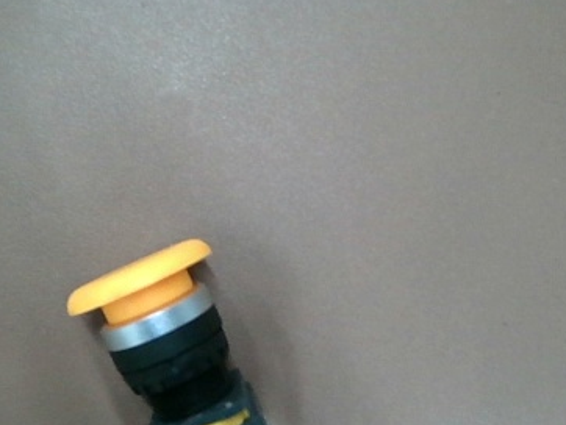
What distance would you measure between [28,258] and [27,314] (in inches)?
0.63

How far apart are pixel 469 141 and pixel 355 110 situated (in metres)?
0.04

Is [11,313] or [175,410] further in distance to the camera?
[11,313]

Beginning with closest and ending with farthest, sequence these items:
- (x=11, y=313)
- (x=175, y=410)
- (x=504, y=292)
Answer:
(x=175, y=410), (x=11, y=313), (x=504, y=292)

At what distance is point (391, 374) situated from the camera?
181 millimetres

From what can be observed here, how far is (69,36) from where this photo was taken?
16.8 cm

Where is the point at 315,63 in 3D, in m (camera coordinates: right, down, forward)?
(0.009, -0.043, 0.178)

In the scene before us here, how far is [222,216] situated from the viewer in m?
0.17

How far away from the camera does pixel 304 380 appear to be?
177 millimetres

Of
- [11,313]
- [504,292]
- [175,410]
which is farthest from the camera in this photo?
[504,292]

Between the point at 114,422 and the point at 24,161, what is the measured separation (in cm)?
7.9

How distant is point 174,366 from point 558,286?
0.12 metres

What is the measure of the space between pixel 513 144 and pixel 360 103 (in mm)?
48

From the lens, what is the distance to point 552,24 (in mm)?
189

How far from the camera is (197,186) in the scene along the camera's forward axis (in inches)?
6.81

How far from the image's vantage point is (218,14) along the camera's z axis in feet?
0.57

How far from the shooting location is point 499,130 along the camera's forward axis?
7.33 inches

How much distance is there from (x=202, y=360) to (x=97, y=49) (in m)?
0.09

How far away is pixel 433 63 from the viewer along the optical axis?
0.602 feet

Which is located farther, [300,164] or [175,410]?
[300,164]

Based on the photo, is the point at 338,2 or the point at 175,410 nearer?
the point at 175,410

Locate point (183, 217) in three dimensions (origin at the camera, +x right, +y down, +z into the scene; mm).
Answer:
(-29, 2, 172)

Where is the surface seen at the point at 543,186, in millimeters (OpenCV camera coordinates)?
(78, -7, 188)
